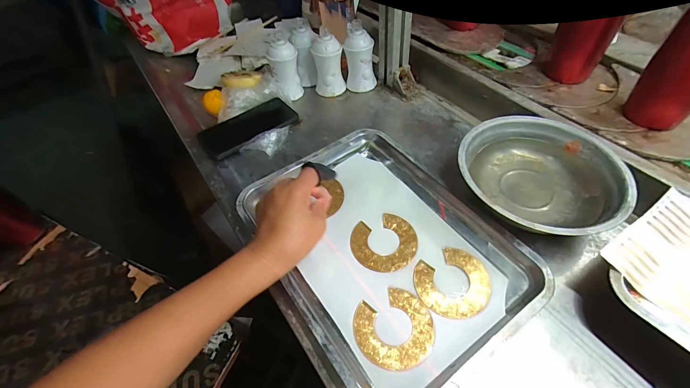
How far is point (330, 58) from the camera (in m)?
0.58
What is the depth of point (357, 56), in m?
0.57
